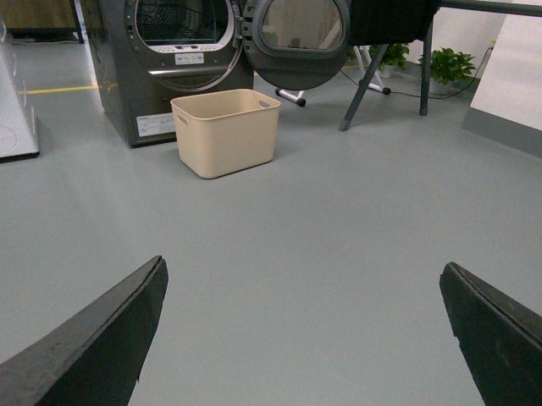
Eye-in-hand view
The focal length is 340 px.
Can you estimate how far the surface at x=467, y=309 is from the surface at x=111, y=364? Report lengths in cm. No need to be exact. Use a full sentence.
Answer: Taking depth into account, the surface at x=111, y=364 and the surface at x=467, y=309 are 9 centimeters apart.
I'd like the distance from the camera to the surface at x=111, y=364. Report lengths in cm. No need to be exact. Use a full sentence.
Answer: Seen from the camera, the surface at x=111, y=364 lies at a depth of 7 centimeters.
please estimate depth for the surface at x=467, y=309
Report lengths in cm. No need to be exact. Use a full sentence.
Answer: Seen from the camera, the surface at x=467, y=309 lies at a depth of 9 centimeters.
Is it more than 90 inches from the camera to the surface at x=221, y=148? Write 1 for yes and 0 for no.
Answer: 0
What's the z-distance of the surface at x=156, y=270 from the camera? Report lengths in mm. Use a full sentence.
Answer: The surface at x=156, y=270 has a depth from the camera of 93 millimeters.
